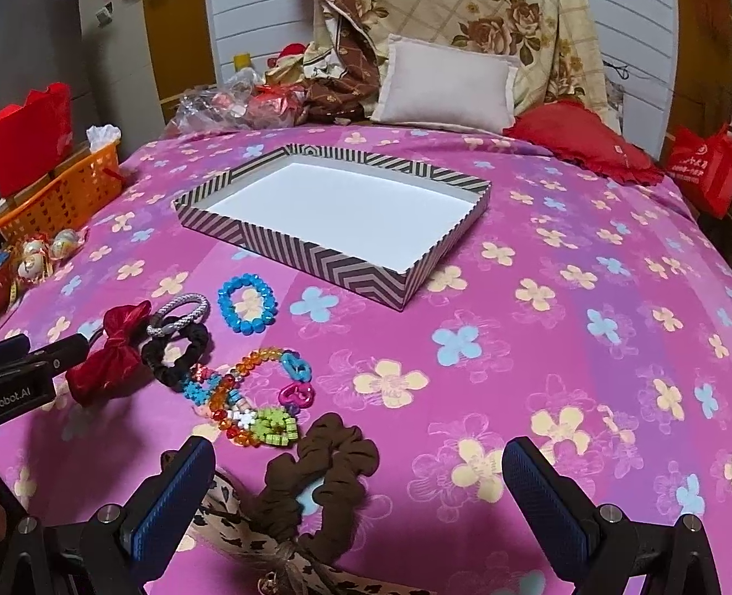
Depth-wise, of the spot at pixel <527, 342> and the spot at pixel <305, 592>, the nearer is the spot at pixel <305, 592>.
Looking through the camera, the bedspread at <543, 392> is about 204 millimeters away.
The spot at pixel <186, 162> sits 640 millimeters from the camera.
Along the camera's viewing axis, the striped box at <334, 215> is 385 millimeters out.
